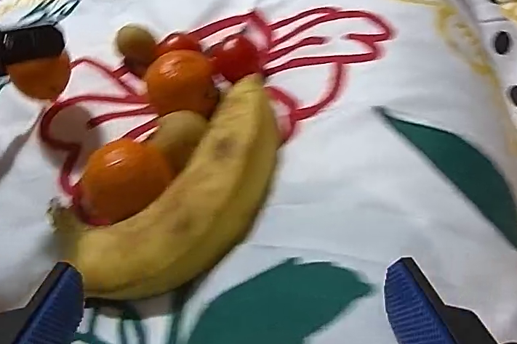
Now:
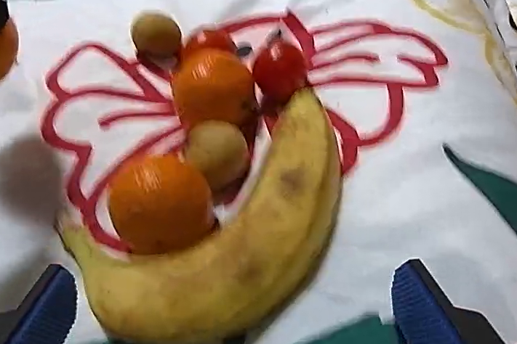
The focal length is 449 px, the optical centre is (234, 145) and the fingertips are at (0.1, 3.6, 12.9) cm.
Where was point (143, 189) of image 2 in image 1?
[107, 167]
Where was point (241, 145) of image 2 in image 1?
[200, 128]
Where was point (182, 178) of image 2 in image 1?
[140, 156]
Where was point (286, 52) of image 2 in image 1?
[239, 44]
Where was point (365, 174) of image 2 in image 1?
[302, 139]
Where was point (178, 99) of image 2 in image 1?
[148, 96]
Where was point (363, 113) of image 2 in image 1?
[308, 88]
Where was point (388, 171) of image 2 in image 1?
[323, 135]
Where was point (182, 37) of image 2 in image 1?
[155, 43]
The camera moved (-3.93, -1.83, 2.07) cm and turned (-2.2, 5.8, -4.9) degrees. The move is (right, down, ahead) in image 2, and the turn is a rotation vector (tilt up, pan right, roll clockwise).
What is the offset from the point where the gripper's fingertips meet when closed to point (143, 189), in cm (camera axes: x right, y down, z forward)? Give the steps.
Same point in image 1: (107, 167)
Lens distortion: small
With the camera's turn undone = (107, 167) rotated by (2.2, -5.8, 4.9) degrees = (56, 137)
Parallax in x = 56 - 143 = -87 px
Pixels from centre = 56 - 234 = -178 px
Depth = (focal length · move right - pixels from centre · move ahead) / parallax = (449 · (-3.93) - (-178) · 2.07) / (-87) = (-1764.57 - (-368.46)) / (-87) = -1396.11 / (-87) = 16.0 cm
Right of the camera = (x - centre x) · depth / focal length = (143 - 234) · 16.0 / 449 = -3.2 cm
Down from the camera = (y - centre y) · depth / focal length = (189 - 145) · 16.0 / 449 = 1.6 cm
From the fingertips = (right, down, depth) - fingertips = (-3.2, 1.6, 16.0) - (0.1, 3.6, 12.9) = (-3.3, -2.0, 3.1) cm
Would closing now pinch that exact spot? no
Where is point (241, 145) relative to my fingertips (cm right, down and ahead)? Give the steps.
Same point in image 1: (200, 128)
Lens distortion: small
With the camera's turn undone = (200, 128) rotated by (2.2, -5.8, 4.9) degrees = (156, 106)
Parallax in x = 156 - 241 = -85 px
Pixels from centre = 156 - 234 = -78 px
Depth = (focal length · move right - pixels from centre · move ahead) / parallax = (449 · (-3.93) - (-78) · 2.07) / (-85) = (-1764.57 - (-161.46)) / (-85) = -1603.11 / (-85) = 18.9 cm
Right of the camera = (x - centre x) · depth / focal length = (241 - 234) · 18.9 / 449 = 0.3 cm
Down from the camera = (y - centre y) · depth / focal length = (145 - 145) · 18.9 / 449 = 0.0 cm
From the fingertips = (right, down, depth) - fingertips = (0.3, 0.0, 18.9) - (0.1, 3.6, 12.9) = (0.2, -3.6, 6.0) cm
Would closing now pinch that exact spot? no
